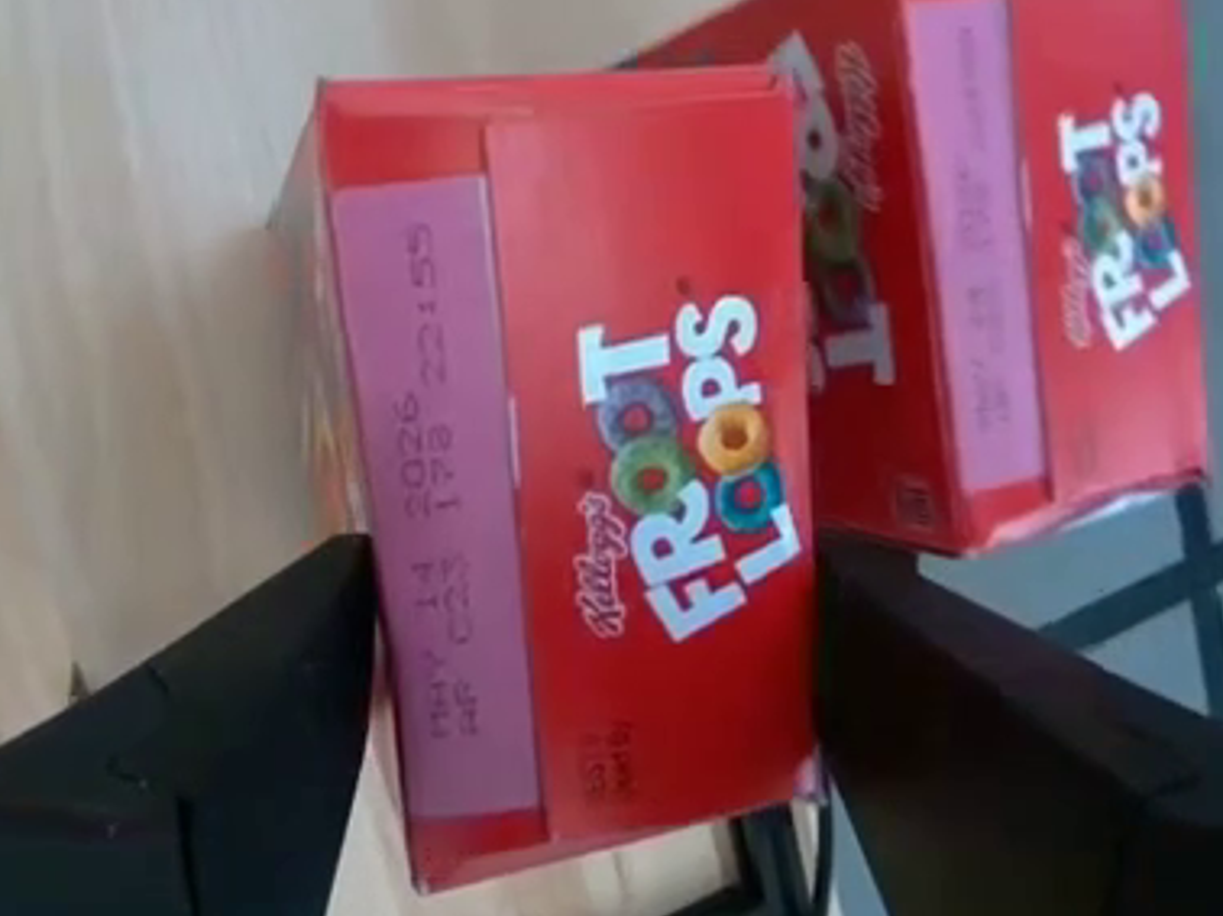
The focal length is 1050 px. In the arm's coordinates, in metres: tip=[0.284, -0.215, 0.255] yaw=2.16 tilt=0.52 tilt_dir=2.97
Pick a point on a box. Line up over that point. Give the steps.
Box: at (975, 46)
Going straight down, the gripper lands at: (594, 582)
Gap right in the picture ≈ 0.040 m
Gap up in the picture ≈ 0.058 m
Picture right, in the arm's axes = (cos(yaw), sin(yaw)) = (cos(2.16), sin(2.16)) = (-0.556, 0.831)
Picture up, in the arm's axes = (-sin(yaw), cos(yaw)) = (-0.831, -0.556)
Move = gap right × picture right + gap up × picture up = 0.040 × (-0.556, 0.831) + 0.058 × (-0.831, -0.556) = (-0.070, 0.001) m
Goal = tip + move = (0.284, -0.215) + (-0.070, 0.001) = (0.214, -0.214) m
Distance to move = √((-0.070)² + 0.001²) = 0.070 m
Lined up before moving (within 0.02 m)? 0.070 ≥ 0.02, so no
